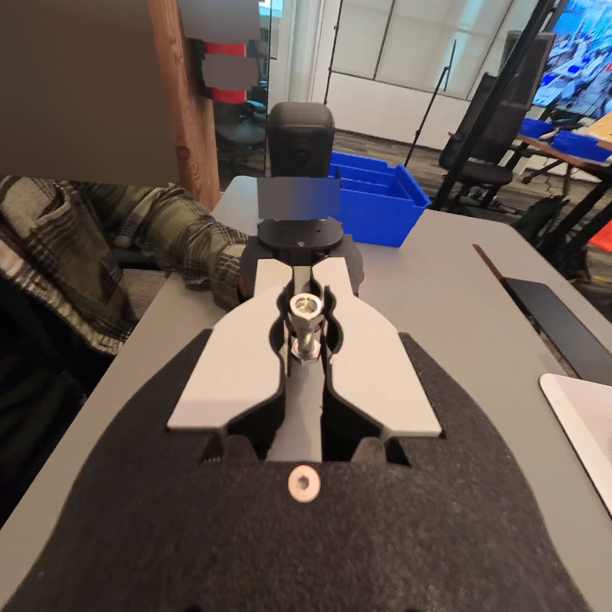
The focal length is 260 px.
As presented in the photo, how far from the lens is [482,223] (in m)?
0.696

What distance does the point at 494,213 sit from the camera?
2847mm

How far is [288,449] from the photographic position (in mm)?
241

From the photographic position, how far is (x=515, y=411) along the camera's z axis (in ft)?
1.013

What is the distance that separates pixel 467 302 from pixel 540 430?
0.209 meters

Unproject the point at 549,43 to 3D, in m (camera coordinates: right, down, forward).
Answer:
(1.132, -1.218, 1.193)

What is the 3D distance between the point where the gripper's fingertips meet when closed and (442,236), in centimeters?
58.0

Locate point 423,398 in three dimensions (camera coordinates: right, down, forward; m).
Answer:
(0.032, 0.025, 0.071)

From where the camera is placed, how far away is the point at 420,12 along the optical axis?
3.452 m

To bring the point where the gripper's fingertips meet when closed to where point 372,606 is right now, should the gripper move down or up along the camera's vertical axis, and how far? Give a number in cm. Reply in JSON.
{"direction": "down", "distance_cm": 5.2}

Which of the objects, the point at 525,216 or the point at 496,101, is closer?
the point at 496,101

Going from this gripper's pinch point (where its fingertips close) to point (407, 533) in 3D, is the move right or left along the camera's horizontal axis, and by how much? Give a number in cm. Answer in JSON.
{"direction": "right", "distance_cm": 1.7}

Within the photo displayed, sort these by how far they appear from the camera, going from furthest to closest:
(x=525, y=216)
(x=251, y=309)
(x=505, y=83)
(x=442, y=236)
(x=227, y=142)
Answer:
(x=525, y=216) > (x=227, y=142) > (x=505, y=83) > (x=442, y=236) > (x=251, y=309)

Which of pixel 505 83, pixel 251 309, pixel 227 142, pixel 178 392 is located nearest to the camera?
pixel 178 392

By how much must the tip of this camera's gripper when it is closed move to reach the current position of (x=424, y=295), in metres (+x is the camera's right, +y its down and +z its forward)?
(0.202, -0.010, 0.296)

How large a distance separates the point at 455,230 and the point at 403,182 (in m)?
0.190

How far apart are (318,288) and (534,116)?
5.211 metres

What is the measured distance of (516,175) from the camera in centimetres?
425.6

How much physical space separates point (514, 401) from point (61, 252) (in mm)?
543

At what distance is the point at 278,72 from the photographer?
3.686 metres

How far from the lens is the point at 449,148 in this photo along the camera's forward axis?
2167 mm

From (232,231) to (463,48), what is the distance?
17.720ft

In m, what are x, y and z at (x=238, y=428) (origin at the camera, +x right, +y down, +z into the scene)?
(-0.017, 0.031, 0.064)

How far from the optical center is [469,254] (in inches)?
22.22

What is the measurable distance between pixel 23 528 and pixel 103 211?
0.322 m

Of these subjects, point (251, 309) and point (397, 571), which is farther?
point (251, 309)

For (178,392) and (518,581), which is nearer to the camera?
(518,581)
